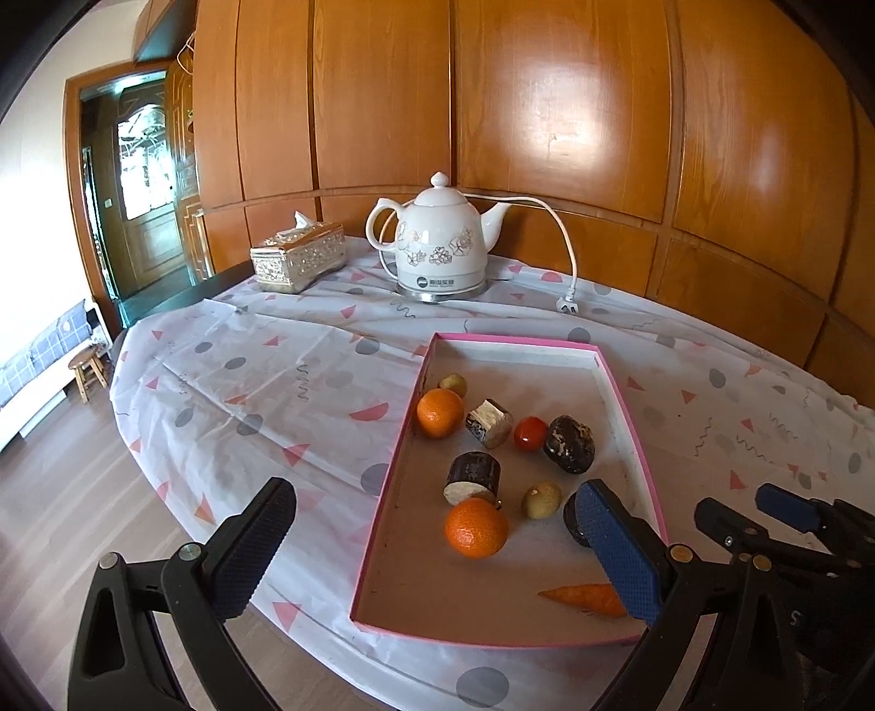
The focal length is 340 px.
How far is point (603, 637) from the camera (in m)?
0.139
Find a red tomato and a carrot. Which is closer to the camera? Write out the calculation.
Red tomato: pixel (531, 433), depth ≈ 25.4 cm
Carrot: pixel (585, 599), depth ≈ 15.3 cm
Comparison: 15.3 < 25.4
Answer: carrot
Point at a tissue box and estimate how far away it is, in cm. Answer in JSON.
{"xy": [298, 257], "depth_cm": 54.6}
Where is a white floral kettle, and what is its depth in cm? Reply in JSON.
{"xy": [438, 241], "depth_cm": 45.5}
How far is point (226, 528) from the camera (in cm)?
7.2
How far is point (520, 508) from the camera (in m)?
0.223
